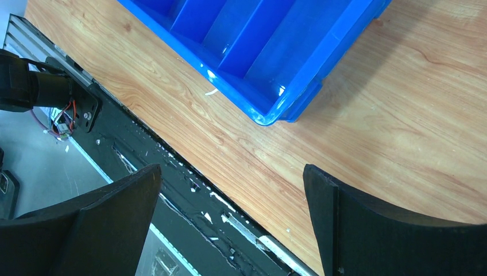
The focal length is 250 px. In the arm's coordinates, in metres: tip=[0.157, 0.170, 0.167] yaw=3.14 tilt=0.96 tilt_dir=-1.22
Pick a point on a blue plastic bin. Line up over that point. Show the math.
Blue plastic bin: at (264, 46)
Where the gripper would land: (295, 154)
Error right in the image ≈ -0.035 m
Error up in the image ≈ 0.130 m
Image right, in the arm's axes = (cos(yaw), sin(yaw)) = (cos(3.14), sin(3.14)) = (-1.000, 0.002)
Image up, in the arm's axes = (-sin(yaw), cos(yaw)) = (-0.002, -1.000)
Move = error right * image right + error up * image up = -0.035 * (-1.000, 0.002) + 0.130 * (-0.002, -1.000) = (0.035, -0.130) m
Target = tip + move = (0.157, 0.170) + (0.035, -0.130) = (0.192, 0.040) m
Distance to move = sqrt(0.035^2 + (-0.130)^2) = 0.135 m
Lined up already (within 0.02 m)? 0.135 >= 0.02, so no
